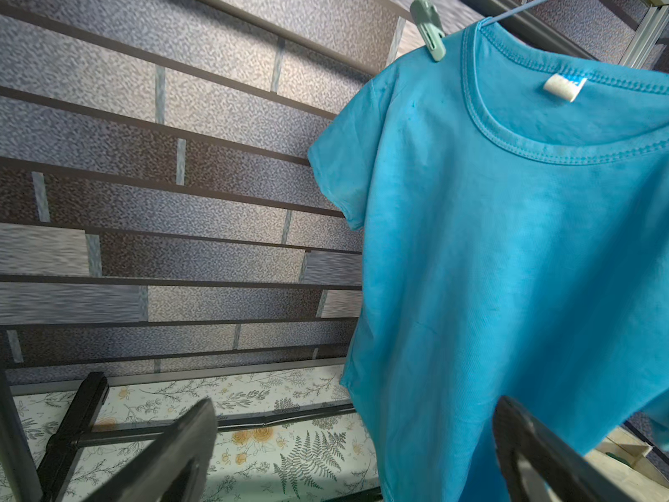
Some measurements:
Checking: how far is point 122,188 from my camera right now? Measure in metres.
0.457
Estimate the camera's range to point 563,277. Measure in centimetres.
23.5
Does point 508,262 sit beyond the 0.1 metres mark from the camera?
Yes
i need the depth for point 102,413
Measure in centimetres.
53.0
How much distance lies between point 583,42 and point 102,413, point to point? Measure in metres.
1.182
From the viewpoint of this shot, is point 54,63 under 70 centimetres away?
Yes
